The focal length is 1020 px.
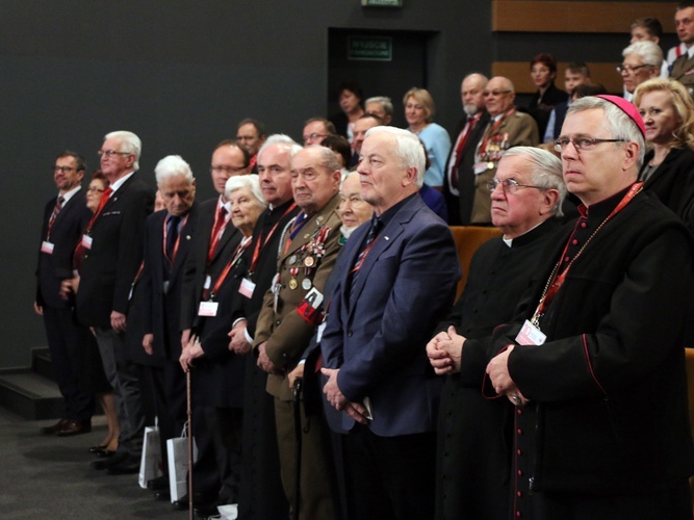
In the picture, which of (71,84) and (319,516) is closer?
(319,516)

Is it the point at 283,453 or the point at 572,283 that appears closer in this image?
the point at 572,283

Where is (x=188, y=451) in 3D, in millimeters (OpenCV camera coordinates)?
(-718, 872, 4652)

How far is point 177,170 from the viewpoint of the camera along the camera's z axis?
5164mm

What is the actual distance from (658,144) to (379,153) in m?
1.24

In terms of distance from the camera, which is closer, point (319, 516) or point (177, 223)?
point (319, 516)

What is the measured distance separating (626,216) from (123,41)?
709 cm

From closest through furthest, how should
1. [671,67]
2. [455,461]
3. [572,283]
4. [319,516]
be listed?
[572,283], [455,461], [319,516], [671,67]

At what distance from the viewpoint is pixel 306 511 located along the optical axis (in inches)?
147

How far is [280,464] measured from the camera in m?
4.04

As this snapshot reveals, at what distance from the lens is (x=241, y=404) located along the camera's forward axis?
4566 mm

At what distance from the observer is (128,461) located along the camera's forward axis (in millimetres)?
5742

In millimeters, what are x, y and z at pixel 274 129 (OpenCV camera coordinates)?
(-641, -1150, 9023)

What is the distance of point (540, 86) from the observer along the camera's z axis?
7817mm

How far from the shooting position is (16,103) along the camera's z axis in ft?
27.3

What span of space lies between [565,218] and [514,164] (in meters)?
0.32

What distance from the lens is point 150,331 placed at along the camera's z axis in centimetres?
534

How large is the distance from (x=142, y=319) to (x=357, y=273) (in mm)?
2376

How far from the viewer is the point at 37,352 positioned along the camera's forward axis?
8.37m

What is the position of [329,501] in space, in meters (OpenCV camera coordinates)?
(-0.06, 0.88, 3.74)

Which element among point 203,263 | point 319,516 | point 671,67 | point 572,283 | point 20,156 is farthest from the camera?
point 20,156

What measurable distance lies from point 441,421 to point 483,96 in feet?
14.7

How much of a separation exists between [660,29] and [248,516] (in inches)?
189
